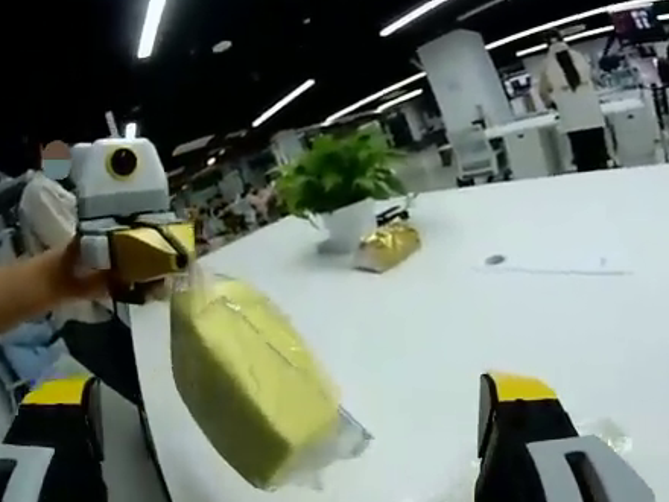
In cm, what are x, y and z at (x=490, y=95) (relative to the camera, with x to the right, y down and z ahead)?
(266.0, -249.0, 441.1)

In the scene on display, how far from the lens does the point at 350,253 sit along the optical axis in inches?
34.83

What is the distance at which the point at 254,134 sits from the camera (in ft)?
16.757

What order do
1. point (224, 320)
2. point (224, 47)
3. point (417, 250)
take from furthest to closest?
point (224, 47) > point (417, 250) > point (224, 320)

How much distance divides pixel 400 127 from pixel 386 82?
0.841 meters

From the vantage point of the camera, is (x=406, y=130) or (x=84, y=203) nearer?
(x=84, y=203)

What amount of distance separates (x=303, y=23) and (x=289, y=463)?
4.393 m

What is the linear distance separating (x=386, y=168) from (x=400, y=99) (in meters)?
5.047

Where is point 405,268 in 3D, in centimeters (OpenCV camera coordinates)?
(14.9, 3.7, 66.5)

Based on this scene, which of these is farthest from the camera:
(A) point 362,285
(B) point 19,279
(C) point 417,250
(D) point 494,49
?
(D) point 494,49

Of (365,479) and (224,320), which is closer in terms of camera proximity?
(224,320)

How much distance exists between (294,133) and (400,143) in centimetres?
182.8

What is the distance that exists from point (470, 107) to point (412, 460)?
18.092 ft

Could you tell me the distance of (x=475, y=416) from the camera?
260mm

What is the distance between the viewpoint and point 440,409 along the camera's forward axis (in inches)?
11.29

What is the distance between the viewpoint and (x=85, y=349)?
885mm

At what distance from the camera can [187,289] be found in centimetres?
11.6

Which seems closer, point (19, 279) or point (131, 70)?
point (19, 279)

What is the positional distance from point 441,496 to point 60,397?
26.2 centimetres

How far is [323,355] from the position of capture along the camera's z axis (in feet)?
1.511

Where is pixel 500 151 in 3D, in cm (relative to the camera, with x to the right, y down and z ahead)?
(173.4, -98.1, 286.8)

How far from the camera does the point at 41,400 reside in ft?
0.193

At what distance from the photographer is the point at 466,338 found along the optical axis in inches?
14.93
